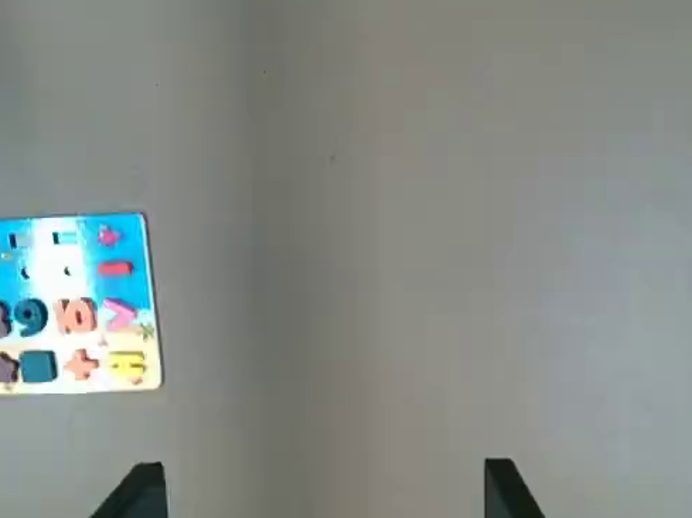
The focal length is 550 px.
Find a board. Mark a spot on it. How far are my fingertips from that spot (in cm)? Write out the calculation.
Where the fingertips would meet: pixel (329, 463), depth ≈ 15.6 cm
Board: pixel (33, 304), depth ≈ 54.2 cm
Ahead = object depth - fingertip depth = 54.2 - 15.6 = 38.6 cm
Right of the fingertips ≈ -31.7 cm
Down from the fingertips ≈ -2.1 cm
Total distance = √(ahead² + right² + down²) = √(38.6² + (-31.7)² + (-2.1)²) = 50.0 cm
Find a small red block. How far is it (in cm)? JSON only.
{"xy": [108, 268], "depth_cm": 53.6}
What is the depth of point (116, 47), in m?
0.51
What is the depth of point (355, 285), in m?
0.53
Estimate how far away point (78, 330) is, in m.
0.55
